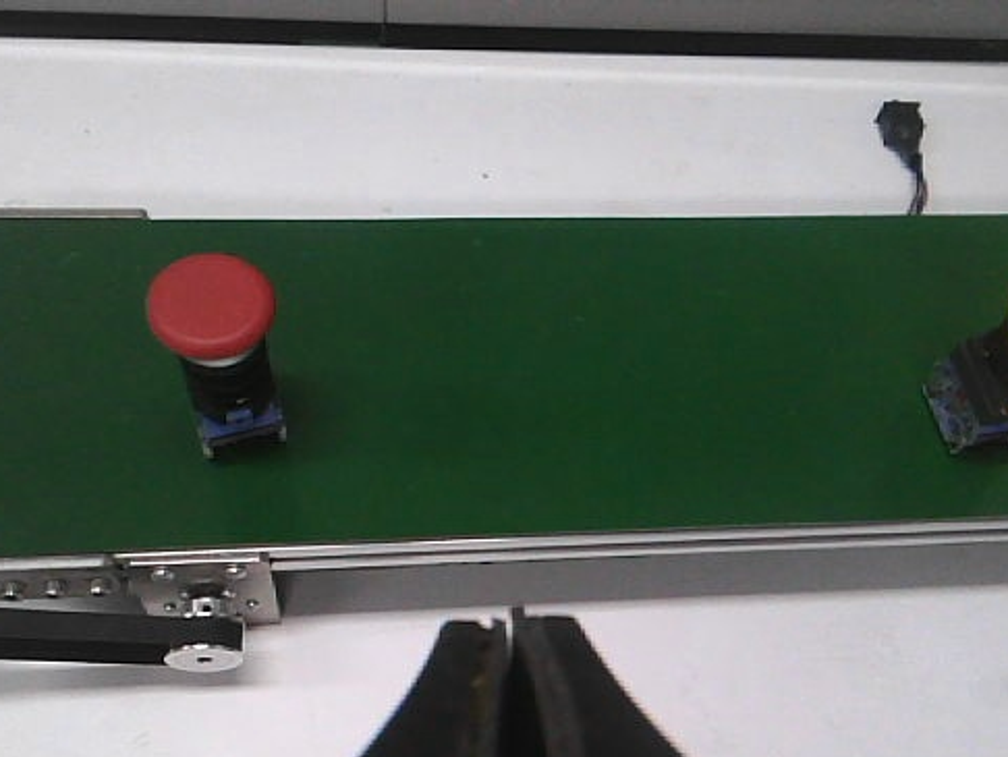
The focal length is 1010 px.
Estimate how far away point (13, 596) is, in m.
0.35
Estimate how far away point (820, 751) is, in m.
0.41
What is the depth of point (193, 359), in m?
0.31
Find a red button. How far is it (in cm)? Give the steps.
Position in the image: (208, 301)
Endpoints: (148, 306), (274, 306)
Apparent size = 274 - 148 = 126 px
True size ≈ 3.7 cm
Distance from the camera = focal length * true size / apparent size = 1010 * 3.7 / 126 = 29.7 cm
